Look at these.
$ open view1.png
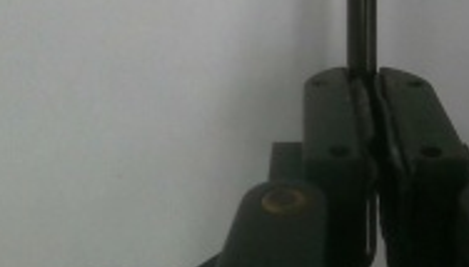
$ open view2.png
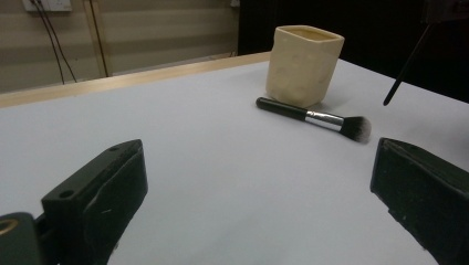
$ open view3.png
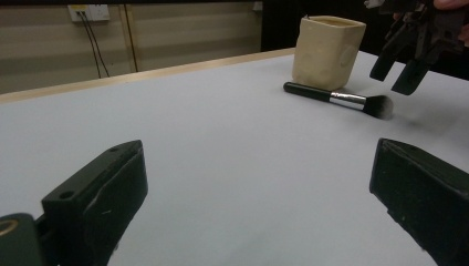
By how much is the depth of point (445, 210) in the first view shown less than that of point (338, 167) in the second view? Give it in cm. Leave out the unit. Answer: 20.7
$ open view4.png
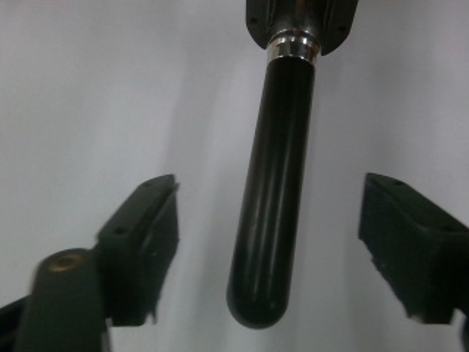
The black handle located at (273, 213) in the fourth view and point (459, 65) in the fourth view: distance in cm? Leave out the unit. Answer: 17.5
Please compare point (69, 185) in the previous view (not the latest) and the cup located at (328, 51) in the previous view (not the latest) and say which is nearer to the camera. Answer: point (69, 185) in the previous view (not the latest)
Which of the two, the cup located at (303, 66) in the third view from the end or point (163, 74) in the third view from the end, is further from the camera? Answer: point (163, 74) in the third view from the end
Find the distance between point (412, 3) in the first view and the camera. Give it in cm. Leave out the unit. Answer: 11.3
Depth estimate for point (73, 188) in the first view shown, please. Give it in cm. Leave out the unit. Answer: 11.7
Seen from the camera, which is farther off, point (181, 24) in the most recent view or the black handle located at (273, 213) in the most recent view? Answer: point (181, 24) in the most recent view
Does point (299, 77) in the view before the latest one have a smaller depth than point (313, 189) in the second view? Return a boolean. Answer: False
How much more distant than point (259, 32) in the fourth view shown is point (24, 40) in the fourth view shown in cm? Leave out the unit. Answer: 6.5
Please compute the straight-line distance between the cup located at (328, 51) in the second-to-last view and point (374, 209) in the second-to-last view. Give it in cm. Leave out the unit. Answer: 24.6
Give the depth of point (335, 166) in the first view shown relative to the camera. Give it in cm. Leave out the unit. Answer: 7.4
